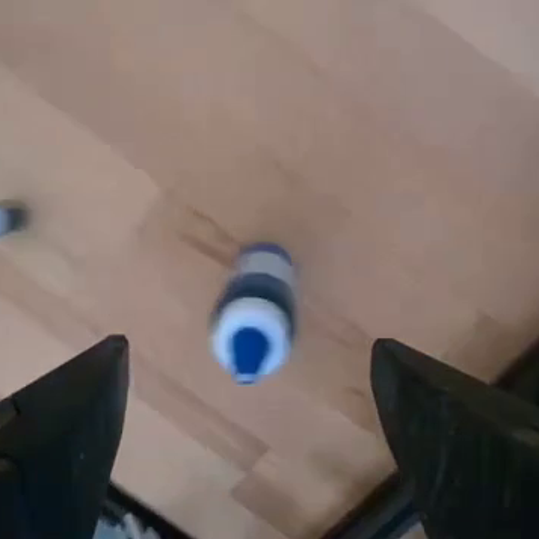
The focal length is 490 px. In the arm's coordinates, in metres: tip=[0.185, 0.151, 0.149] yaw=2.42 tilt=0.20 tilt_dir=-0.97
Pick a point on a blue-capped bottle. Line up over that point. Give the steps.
Blue-capped bottle: pixel (251, 314)
Where the gripper would land: (284, 213)
Gap right in the image ≈ -0.006 m
Gap up in the image ≈ -0.020 m
Image right, in the arm's axes = (cos(yaw), sin(yaw)) = (cos(2.42), sin(2.42)) = (-0.751, 0.661)
Image up, in the arm's axes = (-sin(yaw), cos(yaw)) = (-0.661, -0.751)
Move = gap right * image right + gap up * image up = -0.006 * (-0.751, 0.661) + (-0.020) * (-0.661, -0.751) = (0.018, 0.011) m
New position = tip + move = (0.185, 0.151) + (0.018, 0.011) = (0.203, 0.162) m
Distance to move = sqrt(0.018^2 + 0.011^2) = 0.021 m
Lined up before moving (within 0.02 m)? 0.021 >= 0.02, so no
